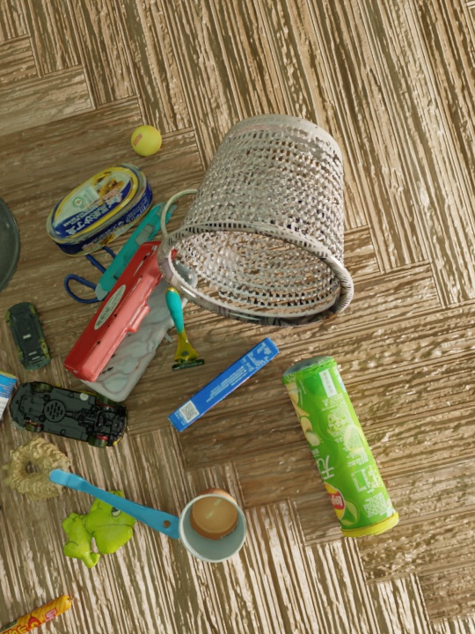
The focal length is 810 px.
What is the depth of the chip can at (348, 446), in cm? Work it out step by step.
Opposite edges: (303, 360), (375, 535)
Physical span across the line of sight: about 23.4 cm
Span in pixels = sqrt((375 - 303)^2 + (535 - 360)^2) = 189 px
Distance = focal length * physical span / span in pixels = 810 * 23.4 / 189 = 100.3 cm
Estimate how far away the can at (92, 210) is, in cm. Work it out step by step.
Opposite edges: (53, 241), (146, 176)
Physical span across the line of sight: about 14.8 cm
Span in pixels = sqrt((146 - 53)^2 + (241 - 176)^2) = 113 px
Distance = focal length * physical span / span in pixels = 810 * 14.8 / 113 = 106.1 cm
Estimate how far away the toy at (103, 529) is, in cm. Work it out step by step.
Opposite edges: (64, 555), (122, 511)
Physical span across the line of sight: about 9.3 cm
Span in pixels = sqrt((122 - 64)^2 + (555 - 511)^2) = 73 px
Distance = focal length * physical span / span in pixels = 810 * 9.3 / 73 = 103.2 cm
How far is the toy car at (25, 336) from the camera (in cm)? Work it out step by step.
Opposite edges: (17, 303), (39, 368)
Physical span across the line of sight: about 9.1 cm
Span in pixels = sqrt((39 - 17)^2 + (368 - 303)^2) = 69 px
Distance = focal length * physical span / span in pixels = 810 * 9.1 / 69 = 106.8 cm
